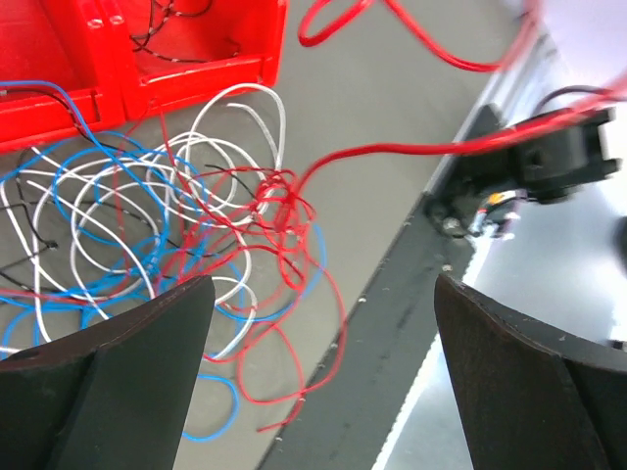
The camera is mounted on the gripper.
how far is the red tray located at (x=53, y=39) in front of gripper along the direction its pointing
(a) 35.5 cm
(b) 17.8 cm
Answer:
(b) 17.8 cm
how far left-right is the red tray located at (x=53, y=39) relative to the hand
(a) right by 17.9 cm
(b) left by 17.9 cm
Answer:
(b) left by 17.9 cm
